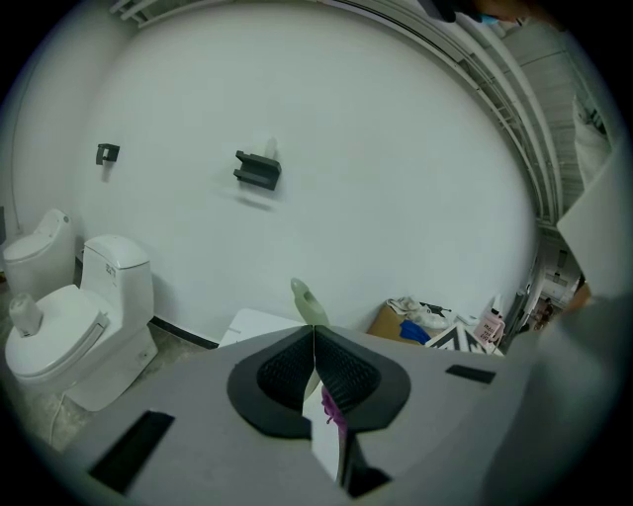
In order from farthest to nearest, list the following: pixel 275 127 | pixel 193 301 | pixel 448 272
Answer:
1. pixel 448 272
2. pixel 193 301
3. pixel 275 127

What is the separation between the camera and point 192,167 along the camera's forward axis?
46.9 cm

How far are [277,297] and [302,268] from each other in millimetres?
190

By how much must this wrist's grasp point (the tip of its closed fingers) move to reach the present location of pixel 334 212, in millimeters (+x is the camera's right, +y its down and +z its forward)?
(68, -223, 477)

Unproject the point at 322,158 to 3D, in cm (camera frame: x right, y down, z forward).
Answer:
(2.7, -37.6, 52.1)

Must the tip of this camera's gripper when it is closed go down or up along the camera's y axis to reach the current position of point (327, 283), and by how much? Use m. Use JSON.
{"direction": "down", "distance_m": 0.076}

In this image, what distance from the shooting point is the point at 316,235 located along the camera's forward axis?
60.7cm

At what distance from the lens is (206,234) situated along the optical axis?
55.9 cm

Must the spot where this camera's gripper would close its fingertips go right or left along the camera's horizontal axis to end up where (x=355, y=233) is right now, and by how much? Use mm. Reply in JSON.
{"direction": "right", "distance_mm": 161}

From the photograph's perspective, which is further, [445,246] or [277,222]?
[445,246]

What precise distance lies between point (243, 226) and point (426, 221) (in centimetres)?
85.2

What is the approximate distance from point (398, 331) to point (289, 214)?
69.3cm

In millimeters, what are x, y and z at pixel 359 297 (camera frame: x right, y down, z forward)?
(217, 215, 712)

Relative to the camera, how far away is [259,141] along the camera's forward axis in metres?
0.48

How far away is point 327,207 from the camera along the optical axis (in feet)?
1.90

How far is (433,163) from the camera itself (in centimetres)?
55.7

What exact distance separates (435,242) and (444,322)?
434mm

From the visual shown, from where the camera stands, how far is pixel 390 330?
622 millimetres

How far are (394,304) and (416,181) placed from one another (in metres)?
0.62

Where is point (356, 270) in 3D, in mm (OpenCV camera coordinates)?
(186, 71, 667)

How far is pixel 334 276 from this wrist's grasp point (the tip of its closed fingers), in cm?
56.3

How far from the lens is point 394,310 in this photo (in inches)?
26.20

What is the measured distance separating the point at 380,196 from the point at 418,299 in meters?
0.64

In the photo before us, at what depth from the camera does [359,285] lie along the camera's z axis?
2.268ft

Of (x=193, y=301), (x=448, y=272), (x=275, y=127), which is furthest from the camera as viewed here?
(x=448, y=272)

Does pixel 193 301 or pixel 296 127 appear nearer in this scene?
pixel 296 127

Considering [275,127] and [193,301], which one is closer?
[275,127]
